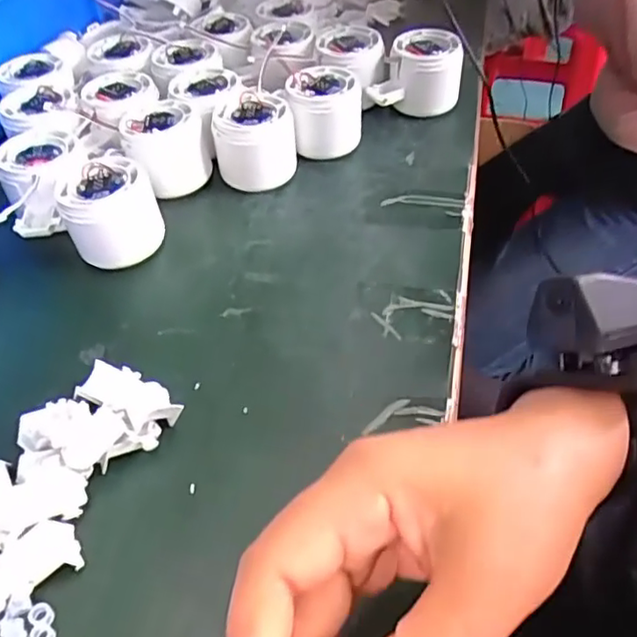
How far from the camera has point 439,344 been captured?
1.150 ft

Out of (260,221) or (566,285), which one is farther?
(260,221)

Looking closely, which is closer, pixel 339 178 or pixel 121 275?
pixel 121 275

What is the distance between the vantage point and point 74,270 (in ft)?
1.329

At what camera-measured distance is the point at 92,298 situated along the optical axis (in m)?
0.399

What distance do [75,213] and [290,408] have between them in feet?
0.580

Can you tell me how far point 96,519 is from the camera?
0.288 m

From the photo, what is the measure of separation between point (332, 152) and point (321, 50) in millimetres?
88

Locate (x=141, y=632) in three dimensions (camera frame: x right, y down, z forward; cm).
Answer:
(-7.3, 12.9, 25.7)

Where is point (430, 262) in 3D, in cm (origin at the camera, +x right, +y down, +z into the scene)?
(7.1, -3.6, 39.8)

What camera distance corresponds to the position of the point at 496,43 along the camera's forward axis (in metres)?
1.625

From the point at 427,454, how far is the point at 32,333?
29.0 centimetres

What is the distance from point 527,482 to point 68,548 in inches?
7.95

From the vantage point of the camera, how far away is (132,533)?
0.285 meters

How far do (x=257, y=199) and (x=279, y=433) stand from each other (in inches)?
7.96

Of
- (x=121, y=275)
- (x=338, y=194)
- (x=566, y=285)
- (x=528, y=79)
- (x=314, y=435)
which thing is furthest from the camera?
(x=528, y=79)

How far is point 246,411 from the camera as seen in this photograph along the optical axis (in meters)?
0.328

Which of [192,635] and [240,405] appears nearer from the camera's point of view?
[192,635]

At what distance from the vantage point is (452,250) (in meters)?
0.406

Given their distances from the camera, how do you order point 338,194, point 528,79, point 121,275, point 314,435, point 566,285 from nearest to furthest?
point 566,285 → point 314,435 → point 121,275 → point 338,194 → point 528,79

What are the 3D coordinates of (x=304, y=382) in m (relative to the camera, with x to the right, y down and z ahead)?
(-0.008, 0.035, 0.338)

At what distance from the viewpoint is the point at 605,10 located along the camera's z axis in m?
0.728

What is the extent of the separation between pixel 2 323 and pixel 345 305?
21.7 centimetres
